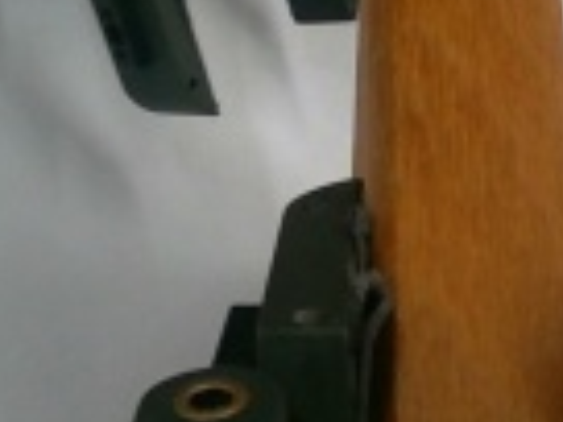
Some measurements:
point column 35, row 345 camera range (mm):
234
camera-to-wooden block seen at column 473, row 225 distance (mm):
86
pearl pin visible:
no
